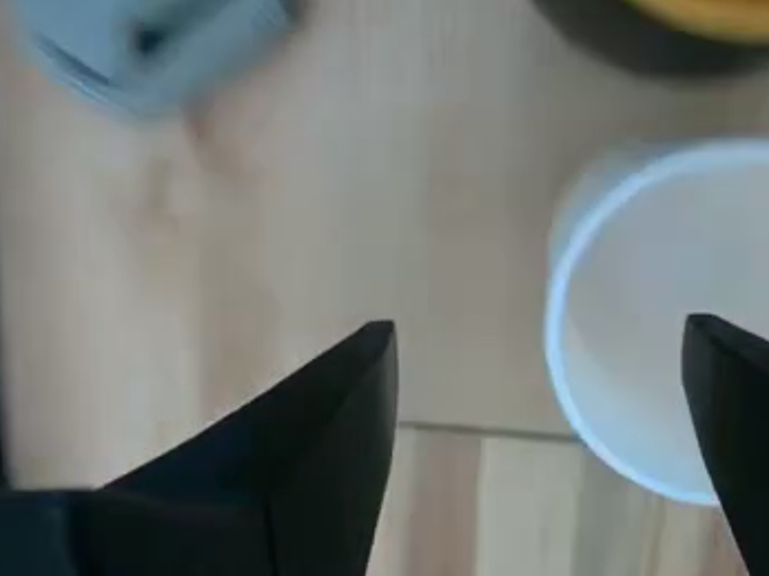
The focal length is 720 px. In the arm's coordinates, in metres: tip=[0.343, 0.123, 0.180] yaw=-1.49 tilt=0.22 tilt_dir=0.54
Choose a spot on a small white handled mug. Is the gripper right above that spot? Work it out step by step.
Small white handled mug: at (681, 242)
Going straight down, the gripper lands at: (542, 198)
Offset right in the image ≈ 0.051 m
Offset up in the image ≈ -0.011 m
Image right, in the arm's axes = (cos(yaw), sin(yaw)) = (cos(-1.49), sin(-1.49)) = (0.081, -0.997)
Image up, in the arm's axes = (-sin(yaw), cos(yaw)) = (0.997, 0.081)
Move = offset right × image right + offset up × image up = 0.051 × (0.081, -0.997) + (-0.011) × (0.997, 0.081) = (-0.007, -0.052) m
Goal = tip + move = (0.343, 0.123) + (-0.007, -0.052) = (0.336, 0.071) m
Distance to move = √((-0.007)² + (-0.052)²) = 0.052 m
Lined up (within 0.02 m)? 0.052 ≥ 0.02, so no
